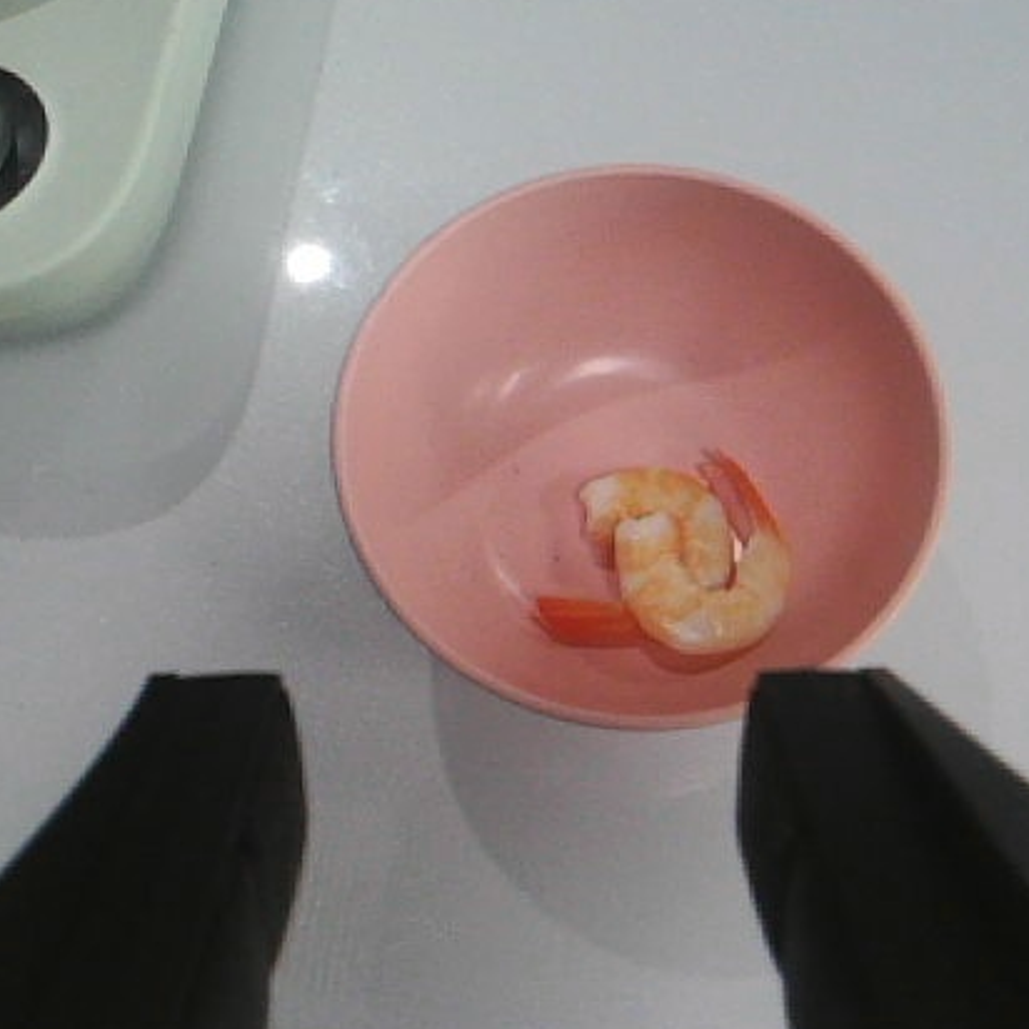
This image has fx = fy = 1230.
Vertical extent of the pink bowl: 5.8 cm
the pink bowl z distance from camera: 32.0 cm
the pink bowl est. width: 13.3 cm
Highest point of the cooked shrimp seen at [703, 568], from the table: 2.4 cm
